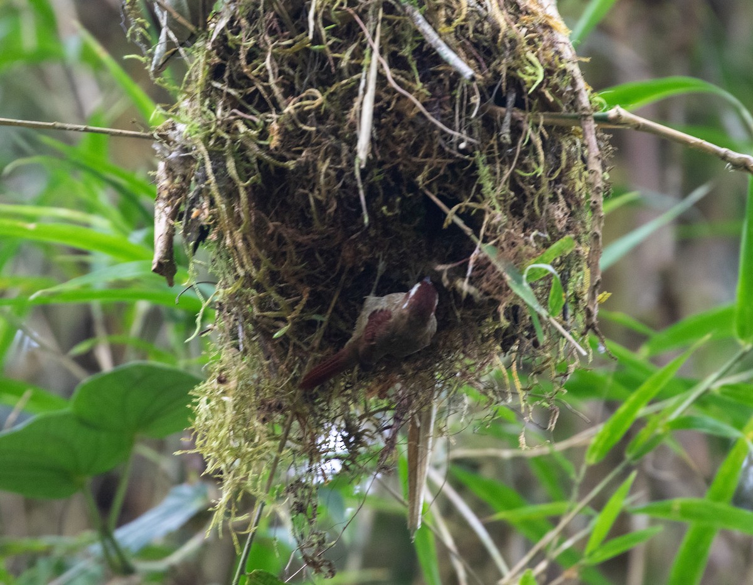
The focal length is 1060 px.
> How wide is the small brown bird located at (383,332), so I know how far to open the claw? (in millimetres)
46 millimetres
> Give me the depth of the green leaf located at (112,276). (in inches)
37.4 inches
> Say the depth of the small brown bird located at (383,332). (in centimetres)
76.2 centimetres
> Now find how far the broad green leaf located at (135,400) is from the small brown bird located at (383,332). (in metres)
0.344 metres
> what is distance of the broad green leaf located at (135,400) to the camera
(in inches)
39.6 inches
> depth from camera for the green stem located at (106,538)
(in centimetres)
112.1 centimetres
